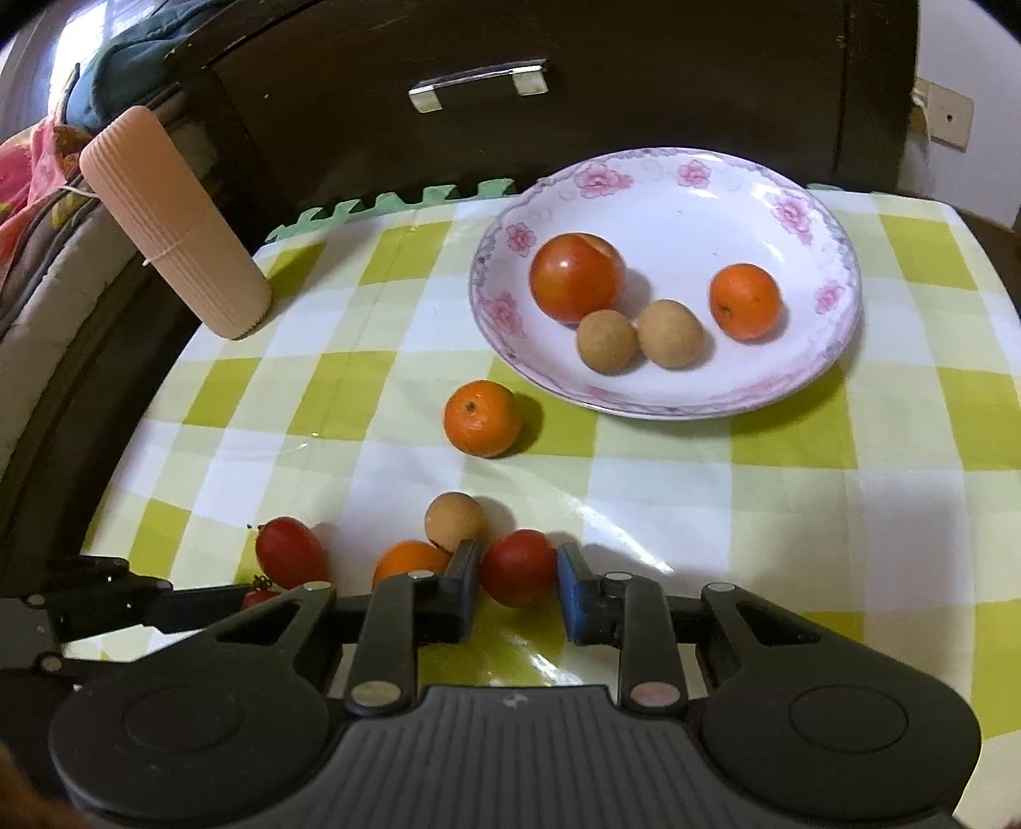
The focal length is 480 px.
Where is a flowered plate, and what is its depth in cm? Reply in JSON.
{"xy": [682, 214], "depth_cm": 23.6}
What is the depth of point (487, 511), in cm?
19.6
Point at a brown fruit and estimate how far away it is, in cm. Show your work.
Position in the image: (607, 340)
Edges: (592, 313), (621, 370)
Apparent size = √((621 − 592)² + (370 − 313)²) = 64 px
True size ≈ 2.7 cm
Distance = focal length × true size ÷ apparent size = 480 × 2.7 ÷ 64 = 20.2 cm
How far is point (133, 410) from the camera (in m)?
0.31
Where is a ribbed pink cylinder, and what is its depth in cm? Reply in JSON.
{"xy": [171, 205], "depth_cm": 21.0}
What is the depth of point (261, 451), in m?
0.25
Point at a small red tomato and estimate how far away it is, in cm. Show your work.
Position in the image: (519, 565)
Edges: (485, 591), (553, 548)
Apparent size = √((553 − 485)² + (591 − 548)²) = 80 px
True size ≈ 2.4 cm
Distance = focal length × true size ÷ apparent size = 480 × 2.4 ÷ 80 = 14.4 cm
